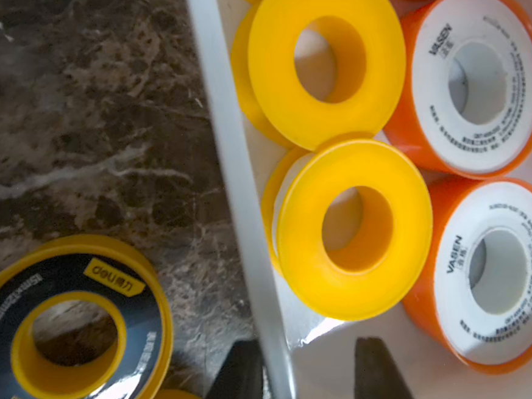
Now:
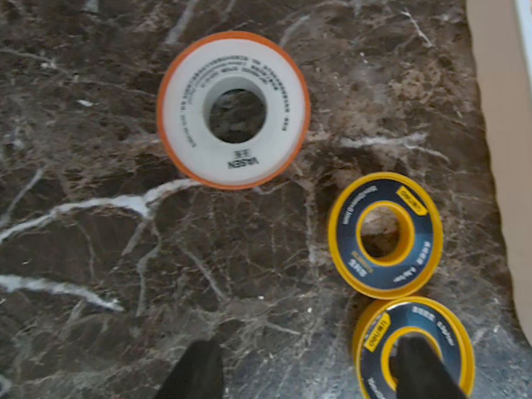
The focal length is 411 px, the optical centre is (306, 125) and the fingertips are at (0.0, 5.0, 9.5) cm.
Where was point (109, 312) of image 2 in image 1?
out of view
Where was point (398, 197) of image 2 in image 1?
[89, 279]
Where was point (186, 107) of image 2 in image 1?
out of view
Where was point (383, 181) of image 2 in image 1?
[54, 261]
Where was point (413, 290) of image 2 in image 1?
out of view
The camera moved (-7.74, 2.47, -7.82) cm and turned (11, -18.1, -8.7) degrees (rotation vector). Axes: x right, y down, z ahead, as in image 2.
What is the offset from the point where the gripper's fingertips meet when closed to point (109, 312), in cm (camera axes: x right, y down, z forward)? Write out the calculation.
Same point in image 1: out of view, so can't triangulate
Depth ≈ 19.8 cm
Right of the camera ≈ -9.5 cm
Down from the camera ≈ 8.4 cm
Offset = (right, down, depth) - fingertips = (-9.5, 8.4, 19.8) - (0.0, 5.0, 9.5) = (-9.5, 3.4, 10.3) cm
If I closed now, would that point be between the fingertips? no
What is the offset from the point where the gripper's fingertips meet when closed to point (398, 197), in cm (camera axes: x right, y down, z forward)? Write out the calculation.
Same point in image 1: (89, 279)
Lens distortion: small
Corrected for the turn = (89, 279) rotated by (-11, 18.1, 8.7) degrees = (200, 327)
Parallax in x = 200 - 398 = -198 px
Pixels from centre = 200 - 306 = -106 px
Depth = (focal length * move right - pixels from centre * move ahead) / parallax = (411 * (-7.74) - (-106) * (-7.82)) / (-198) = (-3181.14 - 828.92) / (-198) = -4010.06 / (-198) = 20.3 cm
Right of the camera ≈ 4.6 cm
Down from the camera ≈ 3.3 cm
Offset = (right, down, depth) - fingertips = (4.6, 3.3, 20.3) - (0.0, 5.0, 9.5) = (4.6, -1.7, 10.8) cm
If I closed now, would that point be between the fingertips? no
